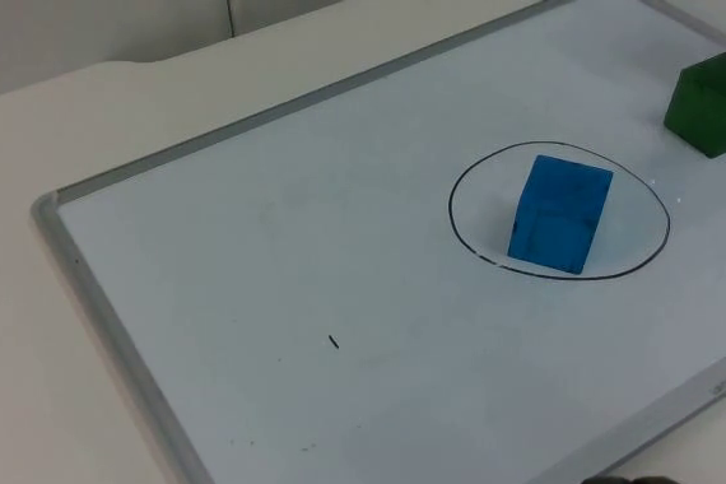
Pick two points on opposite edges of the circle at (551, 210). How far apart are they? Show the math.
Physical size ≈ 14.9 cm
Edge pixels: (453, 190), (669, 234)
Apparent size = sqrt((669 - 453)^2 + (234 - 190)^2) = 220 px
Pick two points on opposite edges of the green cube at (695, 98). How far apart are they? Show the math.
Physical size ≈ 5.9 cm
Edge pixels: (695, 65), (695, 148)
Apparent size = 148 - 65 = 83 px
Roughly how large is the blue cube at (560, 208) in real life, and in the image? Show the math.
Physical size ≈ 6.8 cm
Edge pixels: (545, 265), (573, 161)
Apparent size = sqrt((573 - 545)^2 + (265 - 161)^2) = 108 px
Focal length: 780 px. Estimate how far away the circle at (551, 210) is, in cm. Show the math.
Depth = focal length * physical size / apparent size = 780 * 14.9 / 220 = 52.8 cm
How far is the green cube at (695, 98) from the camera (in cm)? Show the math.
Depth = focal length * physical size / apparent size = 780 * 5.9 / 83 = 55.4 cm
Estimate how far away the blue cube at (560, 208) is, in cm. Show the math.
Depth = focal length * physical size / apparent size = 780 * 6.8 / 108 = 49.1 cm
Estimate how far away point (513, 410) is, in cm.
44.6
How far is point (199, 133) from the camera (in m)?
0.635
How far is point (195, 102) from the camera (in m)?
0.663
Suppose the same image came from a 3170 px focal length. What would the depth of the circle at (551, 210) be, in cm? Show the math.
Depth = focal length * physical size / apparent size = 3170 * 14.9 / 220 = 214.7 cm
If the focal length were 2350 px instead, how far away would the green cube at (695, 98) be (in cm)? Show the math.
Depth = focal length * physical size / apparent size = 2350 * 5.9 / 83 = 167.0 cm
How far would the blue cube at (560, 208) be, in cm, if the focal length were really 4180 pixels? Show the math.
Depth = focal length * physical size / apparent size = 4180 * 6.8 / 108 = 263.2 cm
